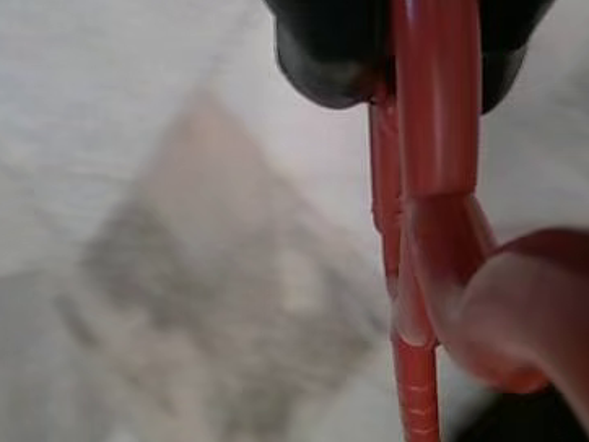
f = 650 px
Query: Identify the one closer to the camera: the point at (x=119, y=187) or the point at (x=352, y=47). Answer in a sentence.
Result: From the camera's viewpoint, the closer of the point at (x=119, y=187) and the point at (x=352, y=47) is the point at (x=352, y=47).
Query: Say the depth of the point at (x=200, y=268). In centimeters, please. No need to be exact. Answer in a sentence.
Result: The distance from the camera to the point at (x=200, y=268) comes out to 68 cm.
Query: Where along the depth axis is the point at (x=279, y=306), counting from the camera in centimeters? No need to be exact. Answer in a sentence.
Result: In this image, the depth of the point at (x=279, y=306) is roughly 68 cm.
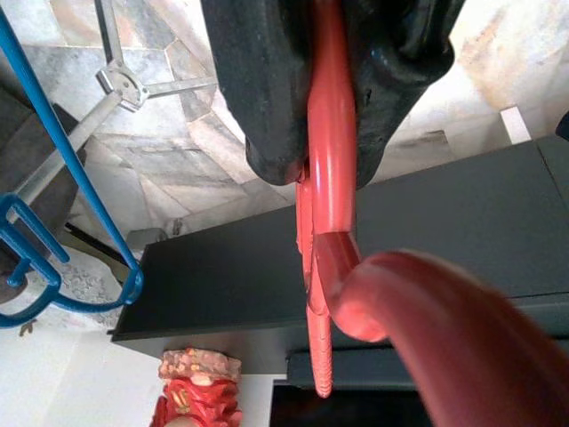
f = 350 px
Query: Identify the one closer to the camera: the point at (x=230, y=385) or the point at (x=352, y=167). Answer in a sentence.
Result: From the camera's viewpoint, the closer of the point at (x=230, y=385) and the point at (x=352, y=167) is the point at (x=352, y=167).
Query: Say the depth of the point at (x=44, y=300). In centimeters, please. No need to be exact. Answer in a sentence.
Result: The distance from the camera to the point at (x=44, y=300) comes out to 25 cm.
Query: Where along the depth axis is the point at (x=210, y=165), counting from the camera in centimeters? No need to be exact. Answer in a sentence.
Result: In this image, the depth of the point at (x=210, y=165) is roughly 118 cm.
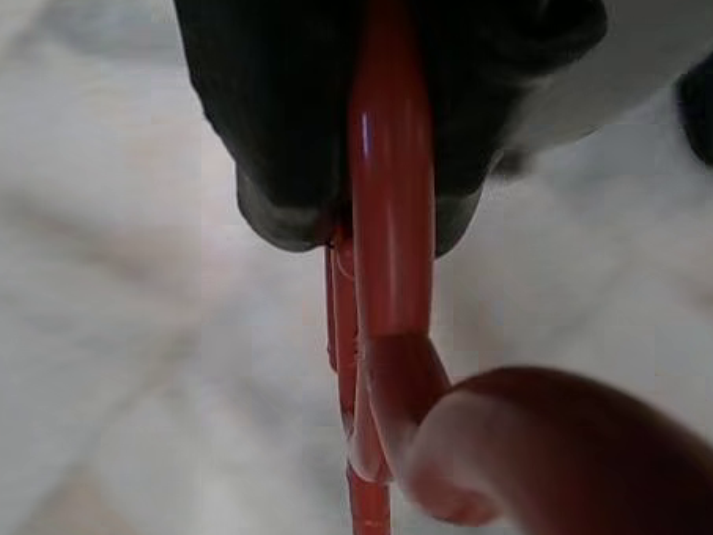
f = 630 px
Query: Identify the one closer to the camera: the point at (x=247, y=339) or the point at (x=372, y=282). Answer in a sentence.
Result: From the camera's viewpoint, the closer of the point at (x=247, y=339) and the point at (x=372, y=282) is the point at (x=372, y=282).
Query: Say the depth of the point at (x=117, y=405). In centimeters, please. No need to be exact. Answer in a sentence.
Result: The distance from the camera to the point at (x=117, y=405) comes out to 58 cm.
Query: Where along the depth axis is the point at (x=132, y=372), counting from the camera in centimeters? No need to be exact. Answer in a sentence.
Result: In this image, the depth of the point at (x=132, y=372) is roughly 58 cm.
